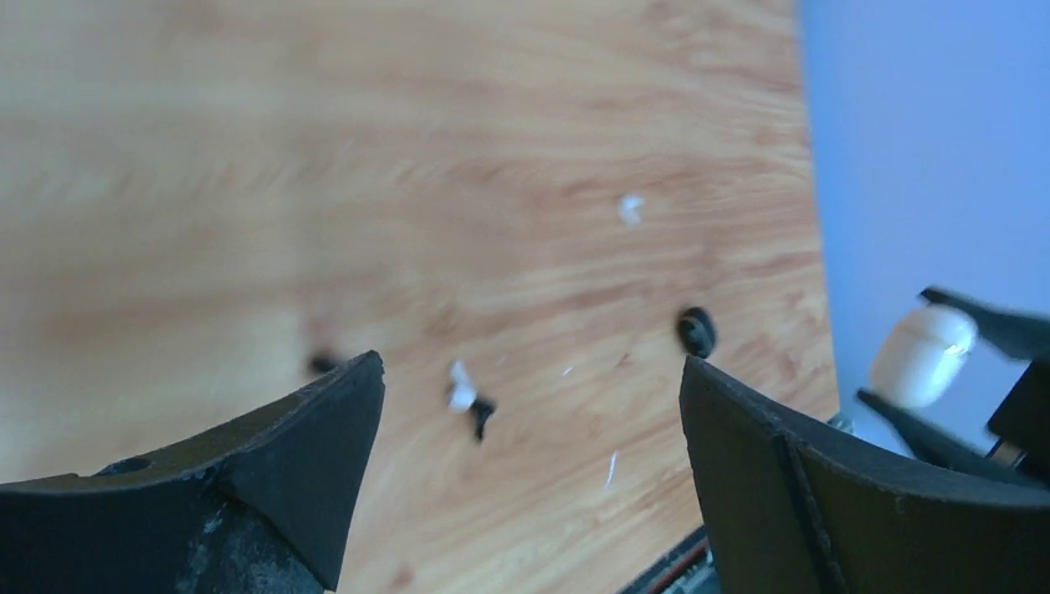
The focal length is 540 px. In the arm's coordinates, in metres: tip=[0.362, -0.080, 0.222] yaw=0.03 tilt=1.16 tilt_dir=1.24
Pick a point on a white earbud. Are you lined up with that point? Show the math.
White earbud: pixel (924, 352)
Going straight down, the gripper lands at: (299, 369)
Error right in the image ~ 0.154 m
Error up in the image ~ 0.007 m
Image right, in the arm's axes = (cos(yaw), sin(yaw)) = (cos(0.03), sin(0.03)) = (1.000, 0.030)
Image up, in the arm's axes = (-sin(yaw), cos(yaw)) = (-0.030, 1.000)
Move = error right * image right + error up * image up = 0.154 * (1.000, 0.030) + 0.007 * (-0.030, 1.000) = (0.154, 0.012) m
Goal = tip + move = (0.362, -0.080) + (0.154, 0.012) = (0.516, -0.068) m
Length of the move = sqrt(0.154**2 + 0.012**2) = 0.154 m
Lined up (within 0.02 m)? 0.154 >= 0.02, so no
